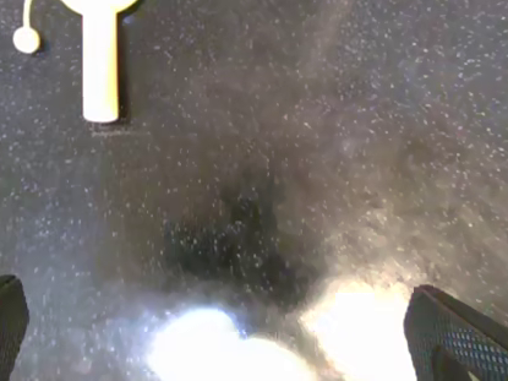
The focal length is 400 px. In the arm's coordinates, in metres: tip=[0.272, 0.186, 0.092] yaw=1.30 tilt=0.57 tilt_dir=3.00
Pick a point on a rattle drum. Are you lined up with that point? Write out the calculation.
Rattle drum: pixel (100, 14)
Where the gripper would land: (232, 244)
Gap right in the image ≈ -0.063 m
Gap up in the image ≈ 0.103 m
Image right, in the arm's axes = (cos(yaw), sin(yaw)) = (cos(1.30), sin(1.30)) = (0.267, 0.964)
Image up, in the arm's axes = (-sin(yaw), cos(yaw)) = (-0.964, 0.267)
Move = gap right × image right + gap up × image up = -0.063 × (0.267, 0.964) + 0.103 × (-0.964, 0.267) = (-0.116, -0.033) m
Target = tip + move = (0.272, 0.186) + (-0.116, -0.033) = (0.156, 0.153) m
Length of the move = √((-0.116)² + (-0.033)²) = 0.121 m
Lined up (within 0.02 m)? 0.121 ≥ 0.02, so no
